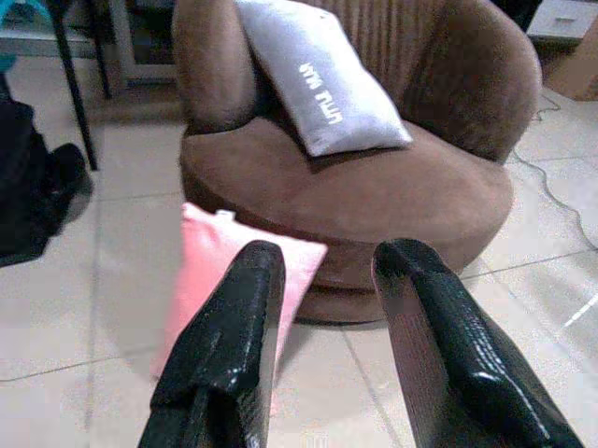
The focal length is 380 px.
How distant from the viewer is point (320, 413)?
2.616 feet

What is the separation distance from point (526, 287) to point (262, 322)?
1.32m

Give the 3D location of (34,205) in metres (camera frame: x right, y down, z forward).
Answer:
(-0.660, -0.044, 0.936)

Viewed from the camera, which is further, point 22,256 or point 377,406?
point 22,256

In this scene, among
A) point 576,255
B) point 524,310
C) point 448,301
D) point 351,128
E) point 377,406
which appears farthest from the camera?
point 576,255

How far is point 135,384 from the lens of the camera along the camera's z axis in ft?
2.55

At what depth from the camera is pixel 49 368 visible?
77.8 centimetres

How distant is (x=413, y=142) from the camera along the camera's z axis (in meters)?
0.92

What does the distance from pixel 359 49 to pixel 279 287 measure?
41.00 inches

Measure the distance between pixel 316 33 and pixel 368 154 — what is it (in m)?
0.28

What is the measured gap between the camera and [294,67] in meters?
0.77

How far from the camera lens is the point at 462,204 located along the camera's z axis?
792 mm

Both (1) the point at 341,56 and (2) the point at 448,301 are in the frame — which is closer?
(2) the point at 448,301

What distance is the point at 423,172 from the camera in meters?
0.82

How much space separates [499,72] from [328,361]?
31.19 inches

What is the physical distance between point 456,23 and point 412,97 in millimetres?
202

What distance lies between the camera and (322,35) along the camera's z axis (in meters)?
0.80

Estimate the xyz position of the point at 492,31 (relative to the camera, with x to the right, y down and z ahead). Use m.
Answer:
(0.461, -0.467, 0.921)

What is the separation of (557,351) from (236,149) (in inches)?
38.18

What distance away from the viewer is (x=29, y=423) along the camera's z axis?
699 millimetres

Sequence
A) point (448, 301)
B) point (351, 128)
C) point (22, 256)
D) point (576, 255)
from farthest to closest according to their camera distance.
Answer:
point (576, 255) > point (22, 256) > point (351, 128) > point (448, 301)

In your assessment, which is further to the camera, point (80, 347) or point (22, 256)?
point (22, 256)

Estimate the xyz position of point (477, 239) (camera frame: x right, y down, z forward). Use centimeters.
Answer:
(37.0, 3.3, 80.5)
